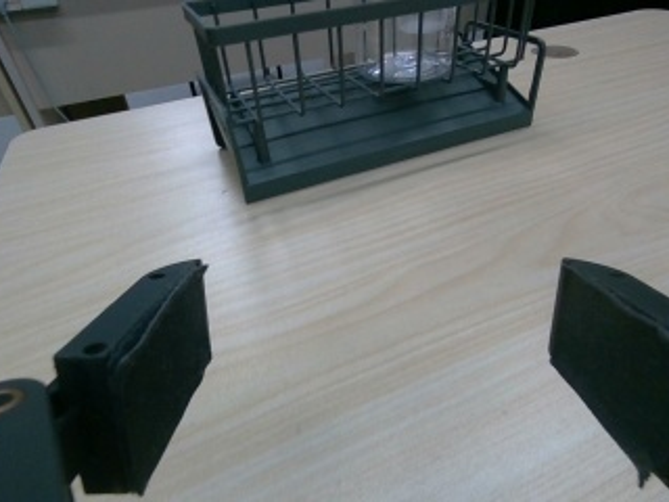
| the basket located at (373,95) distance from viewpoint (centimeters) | 30.5 |
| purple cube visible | No. |
